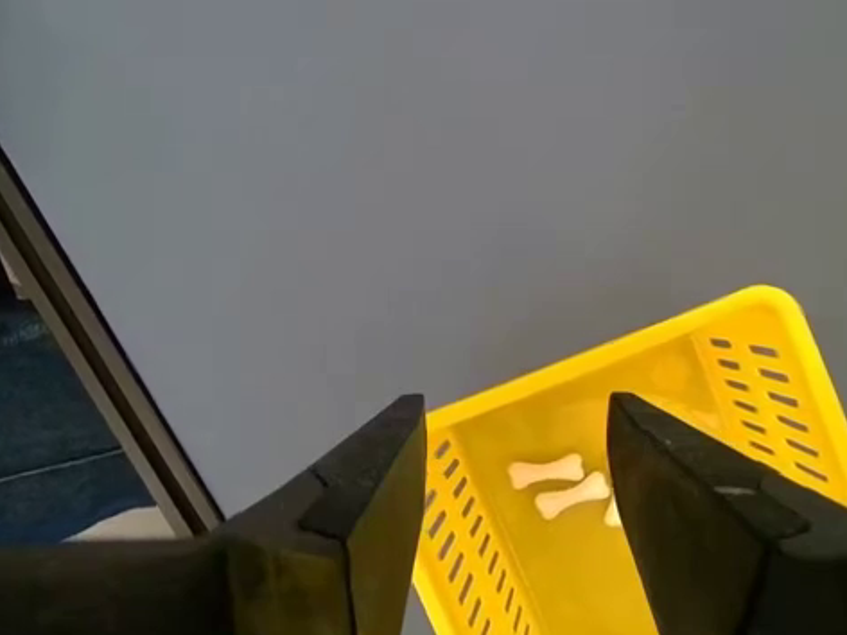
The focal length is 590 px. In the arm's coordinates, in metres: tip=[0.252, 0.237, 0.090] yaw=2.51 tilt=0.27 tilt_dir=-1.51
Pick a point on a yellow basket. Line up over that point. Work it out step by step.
Yellow basket: pixel (528, 582)
Going straight down, the gripper lands at: (537, 378)
Error right in the picture ≈ -0.004 m
Error up in the picture ≈ -0.090 m
Picture right, in the arm's axes = (cos(yaw), sin(yaw)) = (cos(2.51), sin(2.51)) = (-0.807, 0.590)
Picture up, in the arm's axes = (-sin(yaw), cos(yaw)) = (-0.590, -0.807)
Move = error right × picture right + error up × picture up = -0.004 × (-0.807, 0.590) + (-0.090) × (-0.590, -0.807) = (0.056, 0.070) m
New position = tip + move = (0.252, 0.237) + (0.056, 0.070) = (0.308, 0.307) m
Length of the move = √(0.056² + 0.070²) = 0.090 m
Already lined up (within 0.02 m)? 0.090 ≥ 0.02, so no
